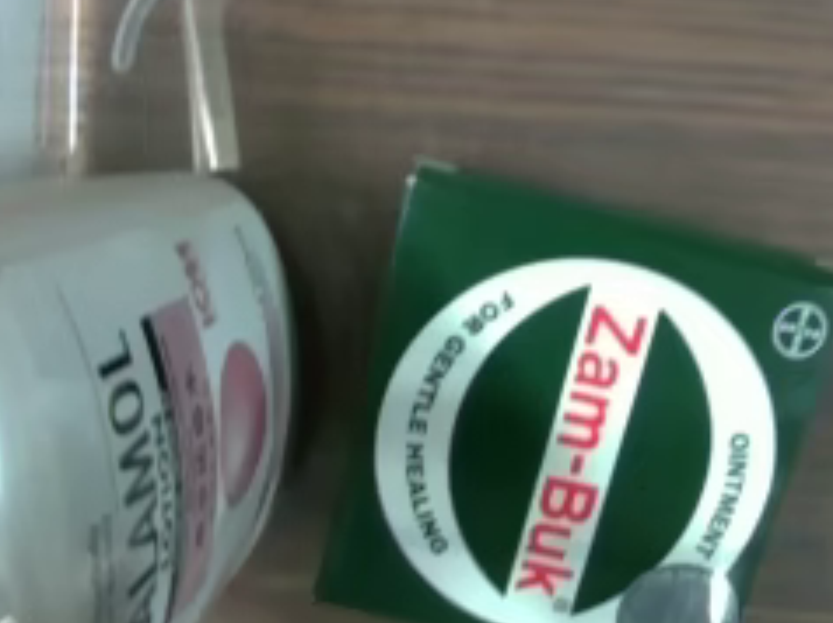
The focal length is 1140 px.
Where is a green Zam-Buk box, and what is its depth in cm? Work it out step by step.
Pixel: (610, 341)
Edge pixels: (371, 381), (783, 478)
Span in pixels = √((783 − 371)² + (478 − 381)²) = 423 px
True span ≈ 6.0 cm
Distance from the camera = focal length × true span ÷ span in pixels = 1140 × 6.0 ÷ 423 = 16.2 cm
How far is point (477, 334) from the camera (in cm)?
15.7
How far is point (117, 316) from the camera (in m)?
0.114
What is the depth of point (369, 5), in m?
0.179
